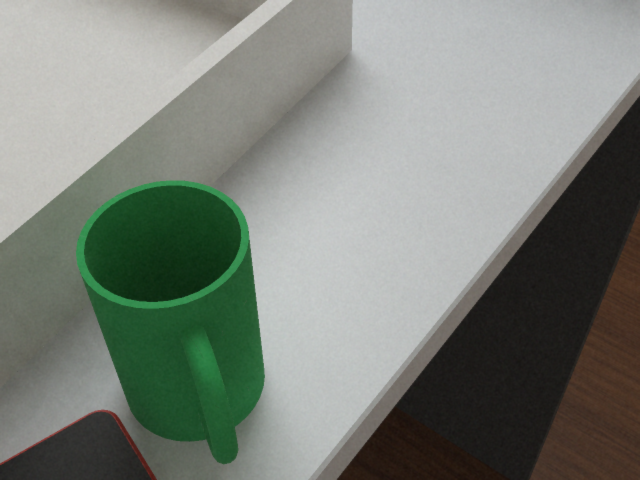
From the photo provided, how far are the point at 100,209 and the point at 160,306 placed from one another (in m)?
0.058

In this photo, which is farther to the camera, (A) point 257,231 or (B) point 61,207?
(A) point 257,231

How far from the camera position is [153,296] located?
0.379 m

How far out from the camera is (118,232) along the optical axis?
0.338m

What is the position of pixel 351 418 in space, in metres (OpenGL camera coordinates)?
(0.014, -0.082, -0.372)

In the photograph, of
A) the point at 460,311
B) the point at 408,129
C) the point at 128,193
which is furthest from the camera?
the point at 408,129

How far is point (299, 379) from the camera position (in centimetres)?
38.6

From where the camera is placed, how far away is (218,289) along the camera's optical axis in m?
0.298

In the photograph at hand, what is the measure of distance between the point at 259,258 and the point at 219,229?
94 millimetres

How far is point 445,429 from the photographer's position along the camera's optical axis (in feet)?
4.136

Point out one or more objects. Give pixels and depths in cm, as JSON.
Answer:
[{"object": "mug", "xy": [153, 338], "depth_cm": 30.5}]

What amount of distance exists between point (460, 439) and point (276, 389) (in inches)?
36.63

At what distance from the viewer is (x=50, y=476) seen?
346mm

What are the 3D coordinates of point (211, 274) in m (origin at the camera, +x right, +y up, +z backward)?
(-0.050, -0.016, -0.374)

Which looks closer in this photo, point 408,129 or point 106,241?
point 106,241

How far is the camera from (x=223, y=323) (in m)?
0.314

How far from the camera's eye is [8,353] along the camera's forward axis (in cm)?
38.0

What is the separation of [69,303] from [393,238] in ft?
0.569
